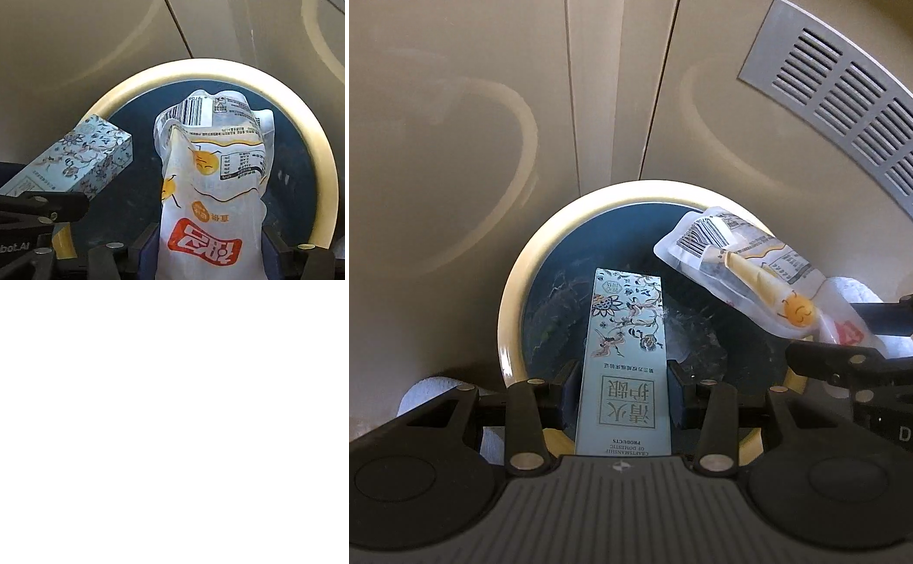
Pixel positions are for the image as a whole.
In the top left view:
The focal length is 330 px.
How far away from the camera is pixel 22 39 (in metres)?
0.272

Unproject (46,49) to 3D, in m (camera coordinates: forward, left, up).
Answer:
(0.298, 0.125, 0.088)

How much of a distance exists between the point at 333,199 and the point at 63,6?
11.55 inches

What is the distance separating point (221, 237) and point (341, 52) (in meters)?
0.174

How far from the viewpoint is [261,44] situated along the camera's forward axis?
35.0 cm

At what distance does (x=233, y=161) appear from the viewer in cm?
15.4

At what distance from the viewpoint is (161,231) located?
128 millimetres

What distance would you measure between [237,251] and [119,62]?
0.289 m

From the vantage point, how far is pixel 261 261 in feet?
0.398

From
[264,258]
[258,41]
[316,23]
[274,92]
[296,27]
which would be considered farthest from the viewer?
[258,41]

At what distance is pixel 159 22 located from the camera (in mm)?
348

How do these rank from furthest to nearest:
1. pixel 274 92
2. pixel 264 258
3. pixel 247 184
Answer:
pixel 274 92 > pixel 247 184 > pixel 264 258

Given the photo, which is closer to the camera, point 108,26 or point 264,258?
point 264,258

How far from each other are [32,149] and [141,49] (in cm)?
18.4

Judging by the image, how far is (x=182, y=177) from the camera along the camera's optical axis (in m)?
0.146

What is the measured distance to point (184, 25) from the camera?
370mm

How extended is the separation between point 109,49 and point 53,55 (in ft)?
0.208

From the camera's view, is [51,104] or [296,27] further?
[51,104]

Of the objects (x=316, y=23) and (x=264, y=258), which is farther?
(x=316, y=23)

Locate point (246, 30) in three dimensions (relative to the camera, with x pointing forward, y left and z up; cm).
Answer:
(36.3, -8.4, 13.0)

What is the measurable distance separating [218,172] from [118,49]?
24.4 cm

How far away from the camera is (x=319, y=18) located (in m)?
0.215

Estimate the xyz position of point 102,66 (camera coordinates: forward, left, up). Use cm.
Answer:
(35.5, 7.9, 8.2)
